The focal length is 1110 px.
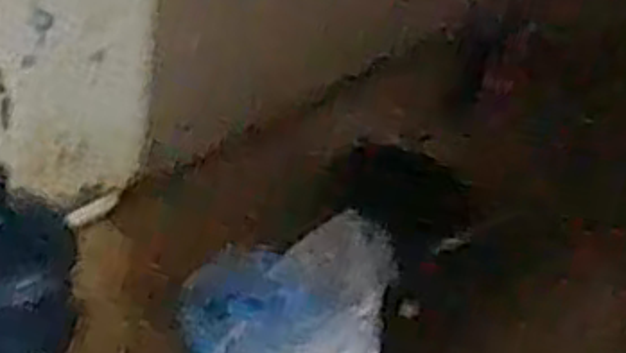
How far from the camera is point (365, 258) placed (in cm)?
189.9

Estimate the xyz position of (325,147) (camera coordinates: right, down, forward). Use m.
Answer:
(0.027, -0.062, 2.408)

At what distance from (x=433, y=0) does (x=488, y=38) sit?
0.142 meters

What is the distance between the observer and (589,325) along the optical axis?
2.056 m

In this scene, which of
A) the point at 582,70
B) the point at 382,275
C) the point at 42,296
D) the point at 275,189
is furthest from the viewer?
the point at 275,189

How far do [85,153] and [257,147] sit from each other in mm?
459

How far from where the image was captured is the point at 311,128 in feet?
7.887

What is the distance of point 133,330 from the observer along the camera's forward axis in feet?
7.784

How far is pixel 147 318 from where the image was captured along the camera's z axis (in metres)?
2.387

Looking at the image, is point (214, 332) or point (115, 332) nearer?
point (214, 332)

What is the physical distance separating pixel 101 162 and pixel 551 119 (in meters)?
0.879

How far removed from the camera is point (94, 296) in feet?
6.994

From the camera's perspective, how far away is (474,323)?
2182 millimetres

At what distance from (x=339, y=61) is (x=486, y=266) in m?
0.531

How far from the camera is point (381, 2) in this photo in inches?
92.84

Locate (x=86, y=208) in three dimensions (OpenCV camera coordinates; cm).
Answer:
(-46.4, 6.6, 225.1)

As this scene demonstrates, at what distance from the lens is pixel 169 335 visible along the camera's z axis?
7.725 feet

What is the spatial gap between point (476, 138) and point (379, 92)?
0.227 metres

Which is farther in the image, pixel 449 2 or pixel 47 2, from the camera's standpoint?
pixel 449 2

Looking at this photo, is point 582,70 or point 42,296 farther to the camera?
point 582,70

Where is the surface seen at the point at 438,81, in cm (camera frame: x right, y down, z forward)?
(25.5, -19.4, 229.2)

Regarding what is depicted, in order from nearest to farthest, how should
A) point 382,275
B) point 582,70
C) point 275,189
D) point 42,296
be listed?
point 42,296, point 382,275, point 582,70, point 275,189

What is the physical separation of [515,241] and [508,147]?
0.186m
